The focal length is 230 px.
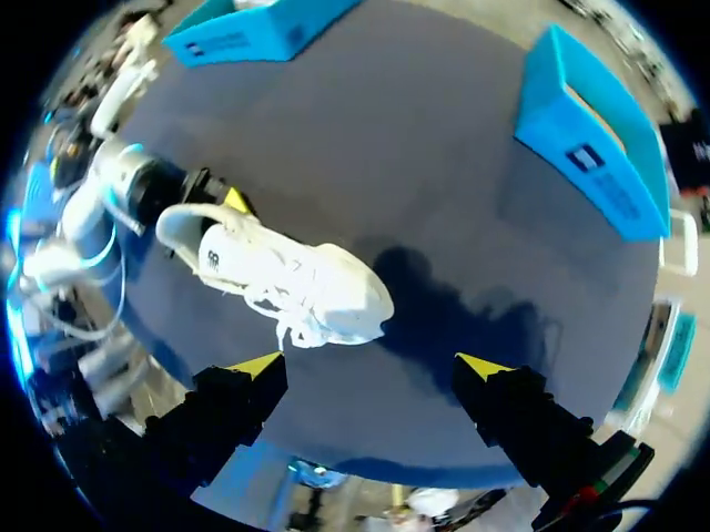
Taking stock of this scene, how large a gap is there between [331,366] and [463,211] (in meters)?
0.271

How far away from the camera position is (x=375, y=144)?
279 millimetres

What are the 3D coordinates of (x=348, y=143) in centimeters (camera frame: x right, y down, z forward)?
(-2.9, -17.4, 28.0)

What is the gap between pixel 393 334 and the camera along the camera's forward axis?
0.958 ft

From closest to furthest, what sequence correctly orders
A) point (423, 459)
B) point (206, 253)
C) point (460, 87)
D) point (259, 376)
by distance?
point (259, 376) → point (206, 253) → point (460, 87) → point (423, 459)

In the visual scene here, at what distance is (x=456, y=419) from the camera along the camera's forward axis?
0.297 meters

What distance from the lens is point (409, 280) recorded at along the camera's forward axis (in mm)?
288

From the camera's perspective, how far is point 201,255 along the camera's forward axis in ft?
0.578

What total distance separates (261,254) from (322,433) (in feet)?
0.973

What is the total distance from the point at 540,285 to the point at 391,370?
0.835ft

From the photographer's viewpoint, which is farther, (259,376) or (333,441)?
(333,441)

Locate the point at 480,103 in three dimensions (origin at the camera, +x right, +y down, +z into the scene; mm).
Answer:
(175, -269, 268)

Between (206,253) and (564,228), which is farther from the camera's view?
(564,228)

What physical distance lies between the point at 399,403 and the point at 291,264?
24.6cm

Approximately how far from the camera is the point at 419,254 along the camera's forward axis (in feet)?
0.937

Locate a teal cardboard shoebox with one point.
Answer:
(589, 143)

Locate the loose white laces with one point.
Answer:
(290, 315)

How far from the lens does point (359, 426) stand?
301 millimetres

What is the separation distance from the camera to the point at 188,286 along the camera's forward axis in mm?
297
